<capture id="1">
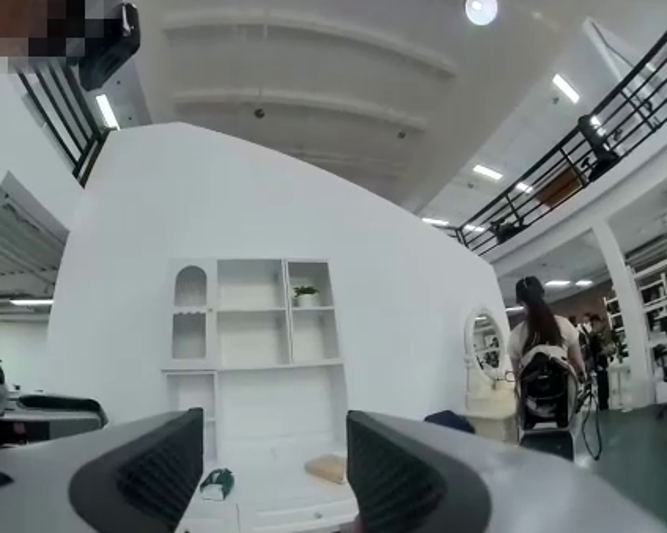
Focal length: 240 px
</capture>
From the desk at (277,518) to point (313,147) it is six hundred thirty-four centimetres.
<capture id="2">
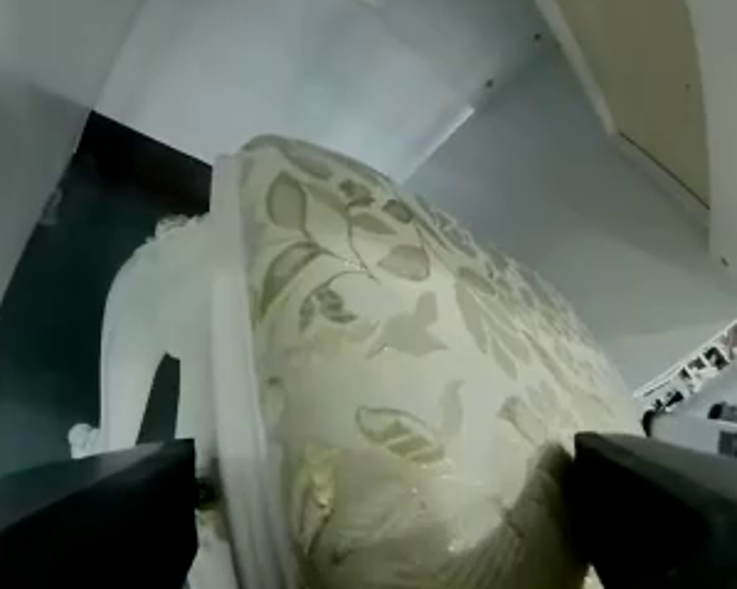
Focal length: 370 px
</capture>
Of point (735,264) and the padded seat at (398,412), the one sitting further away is point (735,264).
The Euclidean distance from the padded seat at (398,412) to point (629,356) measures forty-three centimetres.
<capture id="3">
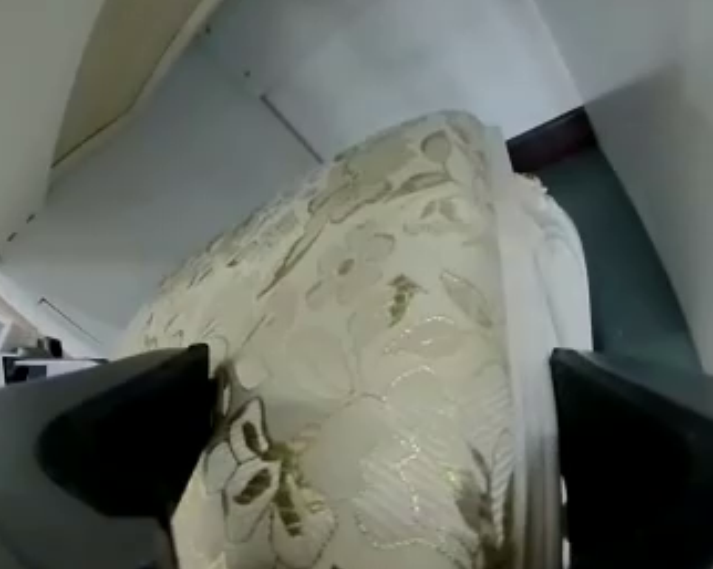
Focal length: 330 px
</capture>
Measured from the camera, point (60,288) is thirty-five centimetres away.
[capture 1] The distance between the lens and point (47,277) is one hundred thirty-eight centimetres.
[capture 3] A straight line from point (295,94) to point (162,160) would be thirty-three centimetres long.
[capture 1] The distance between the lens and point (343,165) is six hundred twenty-three centimetres.
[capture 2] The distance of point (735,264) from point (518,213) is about thirty-three centimetres.
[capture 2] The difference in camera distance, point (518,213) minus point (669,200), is eighteen centimetres.
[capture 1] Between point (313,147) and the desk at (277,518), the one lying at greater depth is point (313,147).
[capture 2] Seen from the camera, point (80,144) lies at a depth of fifty-four centimetres.
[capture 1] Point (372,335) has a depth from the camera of one hundred seventy-one centimetres.
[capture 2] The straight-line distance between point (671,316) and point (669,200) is fifteen centimetres.
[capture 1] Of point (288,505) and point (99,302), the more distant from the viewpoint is point (99,302).
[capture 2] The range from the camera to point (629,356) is thirty-nine centimetres.
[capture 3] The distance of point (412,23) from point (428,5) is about four centimetres.
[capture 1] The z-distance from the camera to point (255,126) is four hundred ninety-one centimetres.
